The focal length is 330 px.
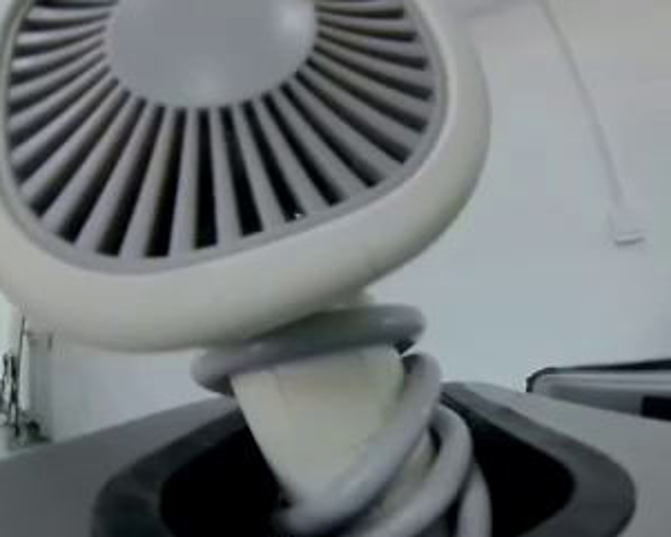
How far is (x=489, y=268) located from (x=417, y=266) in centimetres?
23.4

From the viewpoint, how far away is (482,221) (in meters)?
1.004

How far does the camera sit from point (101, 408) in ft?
6.719

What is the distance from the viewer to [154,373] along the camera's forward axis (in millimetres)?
1756

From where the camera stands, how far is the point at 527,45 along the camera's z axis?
3.274 feet

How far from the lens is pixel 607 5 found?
832 millimetres

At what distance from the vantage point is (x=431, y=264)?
107.0cm

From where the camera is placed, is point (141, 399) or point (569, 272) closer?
point (569, 272)

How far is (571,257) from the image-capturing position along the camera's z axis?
2.802ft

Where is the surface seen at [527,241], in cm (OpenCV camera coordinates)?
(58.4, -7.2, 92.7)

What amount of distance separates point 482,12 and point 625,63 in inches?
25.33

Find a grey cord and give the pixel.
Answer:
(389, 500)

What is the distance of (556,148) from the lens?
91.0cm

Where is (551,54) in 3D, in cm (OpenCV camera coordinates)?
(80.1, -78.6, 94.3)

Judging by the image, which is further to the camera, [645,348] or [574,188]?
[574,188]

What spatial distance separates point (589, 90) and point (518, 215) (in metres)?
0.543

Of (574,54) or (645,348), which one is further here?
(574,54)

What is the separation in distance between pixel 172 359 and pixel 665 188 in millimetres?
2199
